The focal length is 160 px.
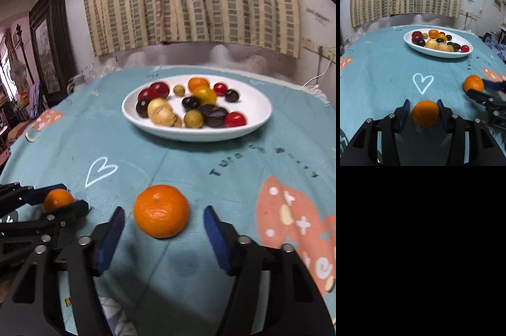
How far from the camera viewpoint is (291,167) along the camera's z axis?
15.4 centimetres

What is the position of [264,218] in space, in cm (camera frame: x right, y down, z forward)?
(8.9, 4.6, 12.2)

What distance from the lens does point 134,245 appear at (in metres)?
0.12

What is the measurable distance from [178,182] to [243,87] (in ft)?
0.87

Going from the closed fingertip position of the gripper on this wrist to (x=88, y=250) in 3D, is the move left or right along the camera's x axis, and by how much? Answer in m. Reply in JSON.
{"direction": "left", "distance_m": 0.039}

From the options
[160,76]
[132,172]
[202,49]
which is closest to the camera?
[132,172]

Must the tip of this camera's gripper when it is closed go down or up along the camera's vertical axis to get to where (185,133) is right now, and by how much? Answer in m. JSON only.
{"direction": "up", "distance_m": 0.075}

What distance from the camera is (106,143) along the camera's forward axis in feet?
0.76

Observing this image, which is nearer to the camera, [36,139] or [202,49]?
[36,139]

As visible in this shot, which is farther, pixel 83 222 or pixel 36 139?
pixel 36 139

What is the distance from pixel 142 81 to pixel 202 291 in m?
0.49

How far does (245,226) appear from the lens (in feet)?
0.40

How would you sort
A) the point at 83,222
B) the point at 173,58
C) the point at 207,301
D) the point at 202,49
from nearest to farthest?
the point at 207,301 < the point at 83,222 < the point at 202,49 < the point at 173,58

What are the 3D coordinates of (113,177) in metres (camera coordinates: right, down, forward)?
(-0.065, 0.011, 0.182)

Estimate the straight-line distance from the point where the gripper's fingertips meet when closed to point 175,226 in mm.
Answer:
22

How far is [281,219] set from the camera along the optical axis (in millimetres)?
111

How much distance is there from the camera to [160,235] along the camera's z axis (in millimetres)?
112

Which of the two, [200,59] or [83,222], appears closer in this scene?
[83,222]

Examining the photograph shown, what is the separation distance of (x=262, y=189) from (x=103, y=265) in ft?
0.50

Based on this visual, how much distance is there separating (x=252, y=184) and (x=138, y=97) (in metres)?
0.23

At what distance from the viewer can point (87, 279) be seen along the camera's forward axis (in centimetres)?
4.6

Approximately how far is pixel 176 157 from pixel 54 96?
1837 mm

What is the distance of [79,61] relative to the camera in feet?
3.75

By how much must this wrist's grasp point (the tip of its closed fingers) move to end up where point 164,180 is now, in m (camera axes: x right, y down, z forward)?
(-0.002, -0.024, 0.041)

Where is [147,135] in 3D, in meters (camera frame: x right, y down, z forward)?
(-0.030, -0.048, 0.230)

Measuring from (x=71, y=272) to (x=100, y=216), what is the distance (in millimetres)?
104

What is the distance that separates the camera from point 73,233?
133 millimetres
